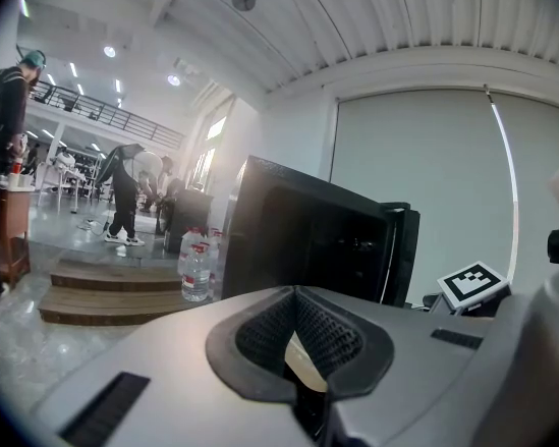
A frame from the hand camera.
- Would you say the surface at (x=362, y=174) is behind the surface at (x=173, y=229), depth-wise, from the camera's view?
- No.
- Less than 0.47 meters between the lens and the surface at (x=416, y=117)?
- No.
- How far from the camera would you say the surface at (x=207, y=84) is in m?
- The surface at (x=207, y=84) appears at a camera distance of 3.03 meters.
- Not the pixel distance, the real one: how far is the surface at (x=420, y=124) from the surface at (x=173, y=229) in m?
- The surface at (x=173, y=229) lies at a distance from the surface at (x=420, y=124) of about 3.27 meters.
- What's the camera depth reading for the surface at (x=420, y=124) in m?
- The surface at (x=420, y=124) appears at a camera distance of 1.01 meters.
